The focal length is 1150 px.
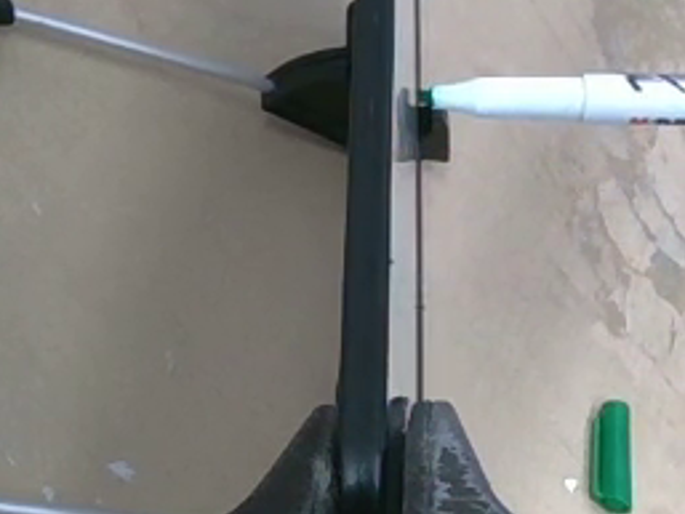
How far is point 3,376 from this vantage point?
314 mm

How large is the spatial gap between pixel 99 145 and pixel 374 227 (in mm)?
235

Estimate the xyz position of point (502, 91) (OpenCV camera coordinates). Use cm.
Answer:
(3.1, -3.2, 21.9)

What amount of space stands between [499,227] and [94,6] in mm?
169

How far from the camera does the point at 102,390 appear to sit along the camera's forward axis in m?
0.327

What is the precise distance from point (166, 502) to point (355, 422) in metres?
0.210

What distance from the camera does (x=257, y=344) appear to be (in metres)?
0.360

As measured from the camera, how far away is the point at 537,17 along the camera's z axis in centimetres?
51.6

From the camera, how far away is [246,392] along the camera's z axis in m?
0.350

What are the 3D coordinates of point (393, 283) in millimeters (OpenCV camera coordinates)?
(7, 3, 141)

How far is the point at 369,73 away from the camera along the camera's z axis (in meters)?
0.155

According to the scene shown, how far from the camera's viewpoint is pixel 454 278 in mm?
417

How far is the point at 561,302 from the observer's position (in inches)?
17.36

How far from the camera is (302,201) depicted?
0.395 m

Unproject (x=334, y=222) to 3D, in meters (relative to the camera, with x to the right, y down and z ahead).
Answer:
(-0.002, -0.012, 0.398)

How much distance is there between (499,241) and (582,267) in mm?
42
